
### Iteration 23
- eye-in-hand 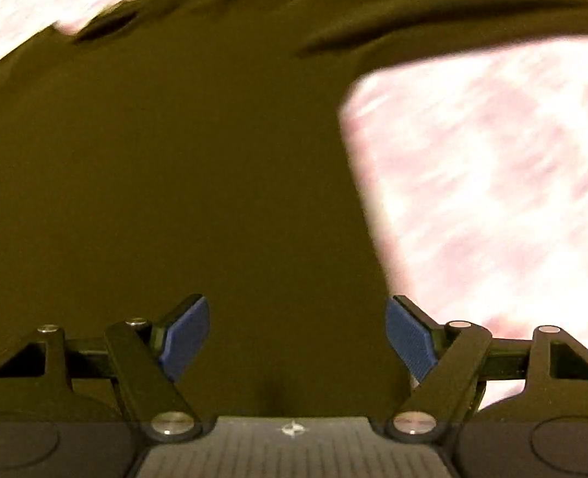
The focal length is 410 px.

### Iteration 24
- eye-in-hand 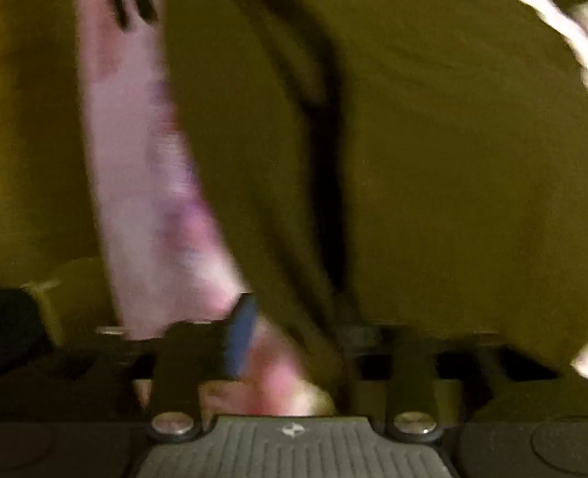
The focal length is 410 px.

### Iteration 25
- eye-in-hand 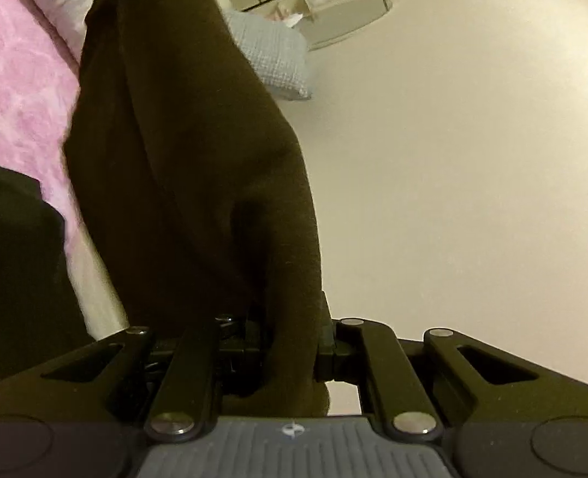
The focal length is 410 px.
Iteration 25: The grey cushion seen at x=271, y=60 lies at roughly 84 cm from the camera.
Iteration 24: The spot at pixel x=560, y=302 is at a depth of 27 cm.
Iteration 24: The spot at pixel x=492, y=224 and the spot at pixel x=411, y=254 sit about 9 cm from each other.
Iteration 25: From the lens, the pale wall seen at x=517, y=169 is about 66 cm away.
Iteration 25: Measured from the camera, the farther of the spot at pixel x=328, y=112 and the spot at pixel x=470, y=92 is the spot at pixel x=328, y=112.
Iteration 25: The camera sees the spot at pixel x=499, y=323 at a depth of 52 cm.
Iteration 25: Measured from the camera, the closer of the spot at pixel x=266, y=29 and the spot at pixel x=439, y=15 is the spot at pixel x=266, y=29.
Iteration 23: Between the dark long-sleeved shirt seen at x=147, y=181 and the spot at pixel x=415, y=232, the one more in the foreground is the spot at pixel x=415, y=232.
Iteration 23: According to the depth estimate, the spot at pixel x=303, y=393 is 22 cm from the camera.
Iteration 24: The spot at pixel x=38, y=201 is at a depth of 66 cm.
